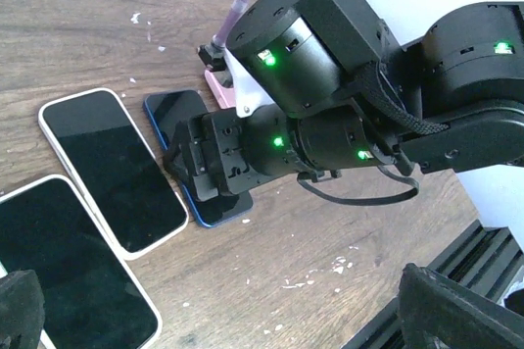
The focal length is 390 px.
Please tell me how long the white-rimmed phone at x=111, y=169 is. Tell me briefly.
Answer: About 154 mm.
